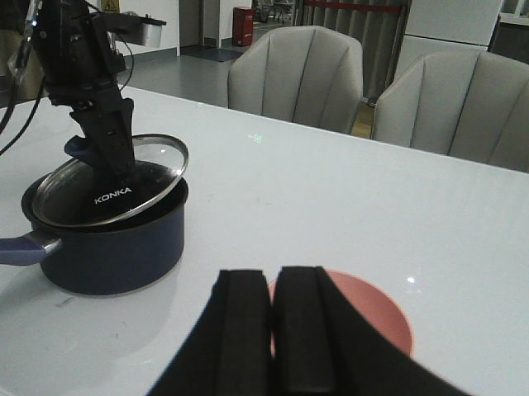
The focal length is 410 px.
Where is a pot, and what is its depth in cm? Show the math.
Pixel: (120, 256)
Edge pixels: (18, 237), (183, 237)
Size in the image = 183 - 18 = 165 px
Physical size ~ 16.3 cm
Distance = focal length * physical size / size in the image = 410 * 16.3 / 165 = 40.5 cm
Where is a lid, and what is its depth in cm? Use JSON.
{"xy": [67, 195], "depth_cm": 42.7}
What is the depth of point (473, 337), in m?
0.423
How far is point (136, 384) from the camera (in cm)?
34.5
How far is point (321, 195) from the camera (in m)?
0.674
